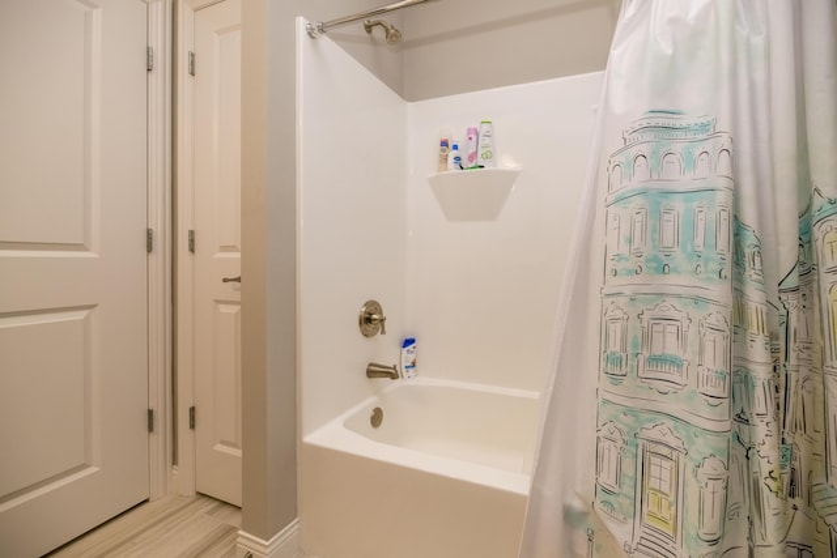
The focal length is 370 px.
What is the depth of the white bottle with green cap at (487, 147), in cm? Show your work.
Edge pixels: (487, 120), (487, 168)
True size ≈ 21.0 cm
Size in pixels = 168 − 120 = 48 px
Depth = focal length × true size ÷ size in pixels = 370 × 21.0 ÷ 48 = 161.9 cm
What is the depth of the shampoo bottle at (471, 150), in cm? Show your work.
Edge pixels: (471, 126), (469, 169)
True size ≈ 19.0 cm
Size in pixels = √((471 − 469)² + (169 − 126)²) = 43 px
Depth = focal length × true size ÷ size in pixels = 370 × 19.0 ÷ 43 = 163.5 cm
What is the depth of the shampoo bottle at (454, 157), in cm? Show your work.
Edge pixels: (453, 141), (455, 170)
True size ≈ 13.5 cm
Size in pixels = √((455 − 453)² + (170 − 141)²) = 29 px
Depth = focal length × true size ÷ size in pixels = 370 × 13.5 ÷ 29 = 172.2 cm
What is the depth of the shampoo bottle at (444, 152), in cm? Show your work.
Edge pixels: (445, 137), (442, 171)
True size ≈ 16.2 cm
Size in pixels = √((445 − 442)² + (171 − 137)²) = 34 px
Depth = focal length × true size ÷ size in pixels = 370 × 16.2 ÷ 34 = 176.3 cm
